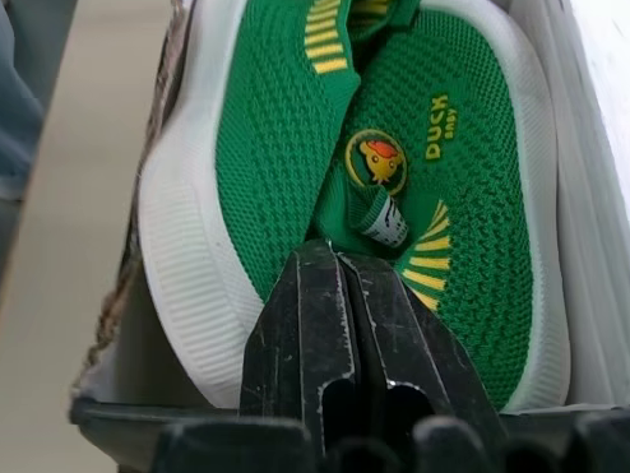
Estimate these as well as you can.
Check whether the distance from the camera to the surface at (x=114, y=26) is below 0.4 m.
Yes.
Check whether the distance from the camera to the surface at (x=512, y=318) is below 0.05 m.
No.
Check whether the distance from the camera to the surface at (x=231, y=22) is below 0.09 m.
No.
